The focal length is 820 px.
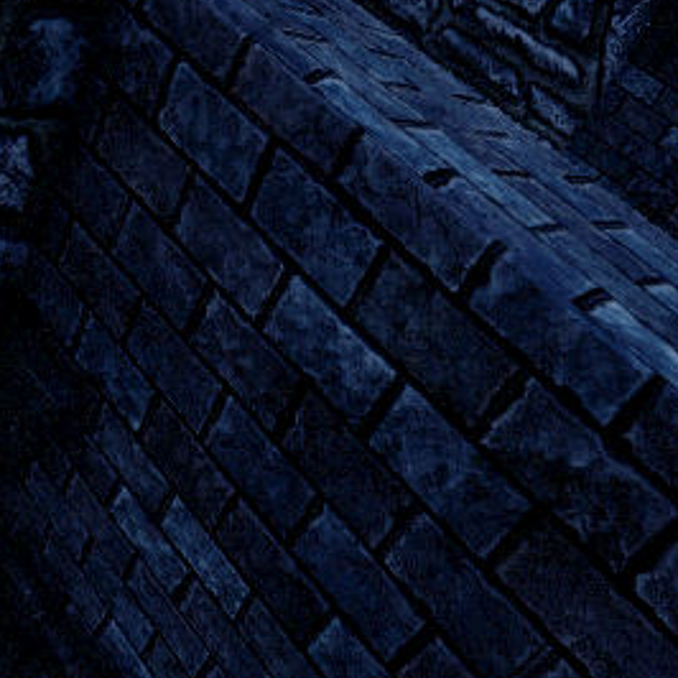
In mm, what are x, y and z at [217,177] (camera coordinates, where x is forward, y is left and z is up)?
(2443, 365, 469)

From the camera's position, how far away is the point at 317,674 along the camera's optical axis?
2440mm

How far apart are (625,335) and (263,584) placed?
1.38 metres

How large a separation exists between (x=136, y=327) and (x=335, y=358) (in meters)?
0.87

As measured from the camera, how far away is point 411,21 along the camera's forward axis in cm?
611

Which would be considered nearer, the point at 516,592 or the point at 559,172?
the point at 516,592

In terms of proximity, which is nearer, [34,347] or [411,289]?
[411,289]

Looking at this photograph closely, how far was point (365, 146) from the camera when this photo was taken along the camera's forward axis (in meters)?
2.11

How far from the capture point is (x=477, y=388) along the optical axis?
198 cm

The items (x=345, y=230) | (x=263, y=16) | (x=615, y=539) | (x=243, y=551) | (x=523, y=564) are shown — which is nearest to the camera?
(x=615, y=539)

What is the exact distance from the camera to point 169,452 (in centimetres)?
275

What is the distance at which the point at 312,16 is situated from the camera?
2690mm

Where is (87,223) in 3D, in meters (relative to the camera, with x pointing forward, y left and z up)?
(2.87, 0.89, 0.40)

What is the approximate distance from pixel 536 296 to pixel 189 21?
1.33m

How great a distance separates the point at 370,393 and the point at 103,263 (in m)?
1.20

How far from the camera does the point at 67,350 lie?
306cm

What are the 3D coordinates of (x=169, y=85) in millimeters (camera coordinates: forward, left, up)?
(2523, 522, 759)

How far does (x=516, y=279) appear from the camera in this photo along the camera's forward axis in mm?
1895

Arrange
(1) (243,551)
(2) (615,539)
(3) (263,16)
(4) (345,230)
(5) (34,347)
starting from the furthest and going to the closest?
(5) (34,347) → (1) (243,551) → (3) (263,16) → (4) (345,230) → (2) (615,539)

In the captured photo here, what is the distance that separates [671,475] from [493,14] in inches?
184

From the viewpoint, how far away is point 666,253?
2.41 m

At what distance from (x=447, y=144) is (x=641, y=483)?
1015mm

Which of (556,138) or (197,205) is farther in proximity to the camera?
(556,138)
